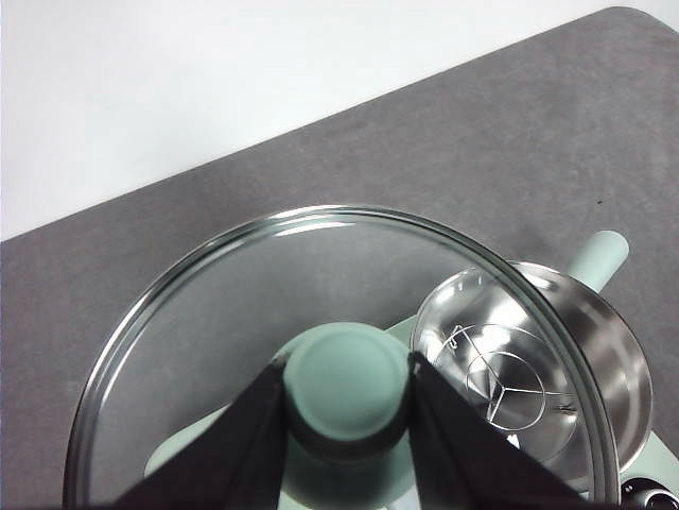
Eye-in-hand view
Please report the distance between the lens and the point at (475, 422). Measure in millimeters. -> 86 millimeters.
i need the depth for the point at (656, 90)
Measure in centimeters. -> 67.7 centimeters.
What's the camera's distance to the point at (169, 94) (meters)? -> 0.492 meters.
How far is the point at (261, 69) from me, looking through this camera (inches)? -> 20.8 inches.
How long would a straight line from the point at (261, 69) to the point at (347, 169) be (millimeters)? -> 148 millimeters.
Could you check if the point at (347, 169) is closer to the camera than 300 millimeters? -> No.
